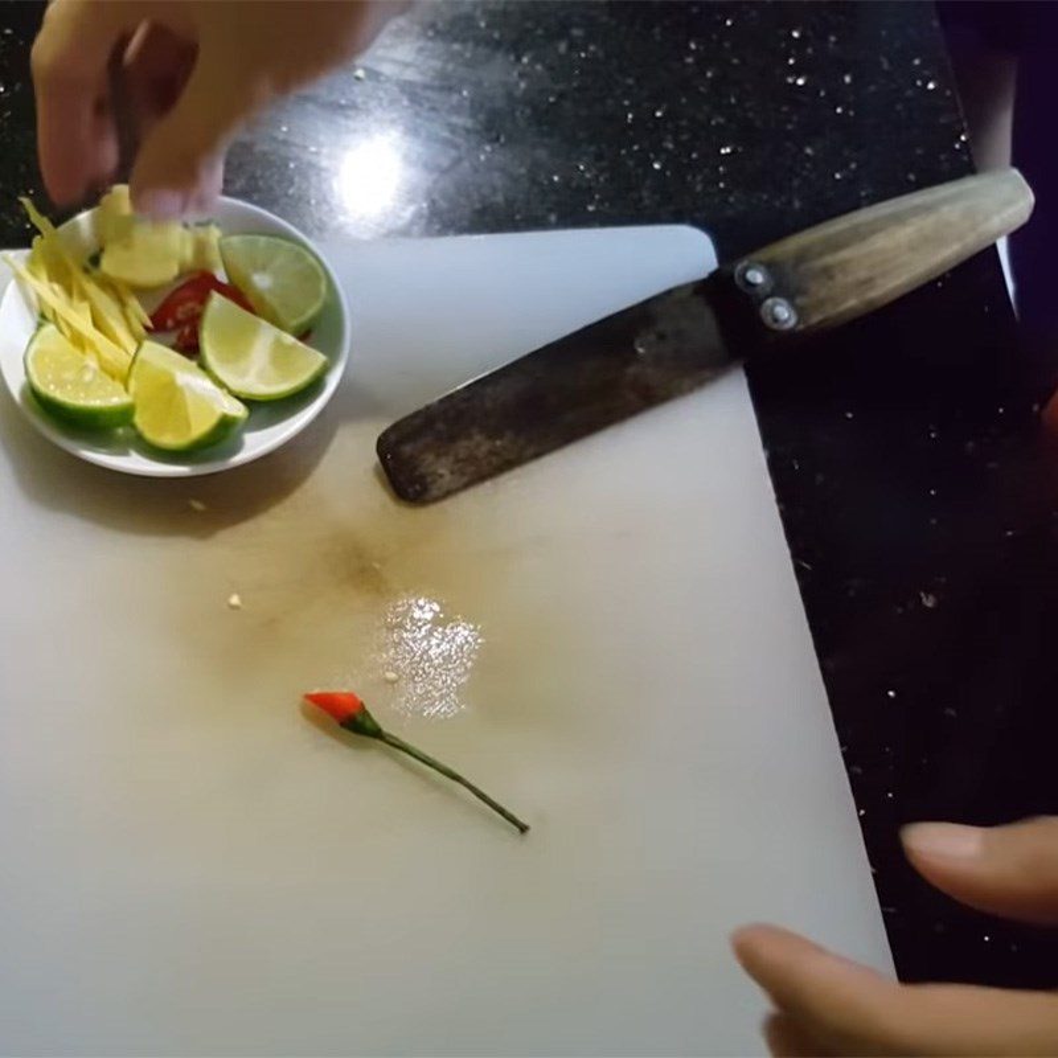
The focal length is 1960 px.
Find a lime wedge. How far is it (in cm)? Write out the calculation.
Location: (254, 353)
Edges: (203, 324), (310, 384)
Span in pixels = sqrt((310 - 203)^2 + (384 - 324)^2) = 123 px
True span: about 4.3 cm
Distance from the camera = focal length * true span / span in pixels = 1960 * 4.3 / 123 = 68.5 cm
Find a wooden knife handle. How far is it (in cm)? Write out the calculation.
Location: (874, 254)
Edges: (729, 302), (1030, 191)
Span in pixels = sqrt((1030 - 729)^2 + (302 - 191)^2) = 321 px
True span: about 12.2 cm
Distance from the camera = focal length * true span / span in pixels = 1960 * 12.2 / 321 = 74.5 cm
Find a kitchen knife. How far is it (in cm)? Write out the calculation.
Location: (694, 333)
Edges: (388, 471), (1028, 191)
Span in pixels = sqrt((1028 - 388)^2 + (471 - 191)^2) = 699 px
True span: about 25.9 cm
Distance from the camera = focal length * true span / span in pixels = 1960 * 25.9 / 699 = 72.6 cm
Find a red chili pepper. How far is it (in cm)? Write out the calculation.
Location: (370, 728)
Edges: (315, 691), (527, 825)
Span in pixels = sqrt((527 - 315)^2 + (825 - 691)^2) = 251 px
True span: about 8.4 cm
Distance from the camera = focal length * true span / span in pixels = 1960 * 8.4 / 251 = 65.6 cm
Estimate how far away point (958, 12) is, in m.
0.91
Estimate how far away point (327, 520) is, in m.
0.69
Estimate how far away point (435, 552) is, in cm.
68.9
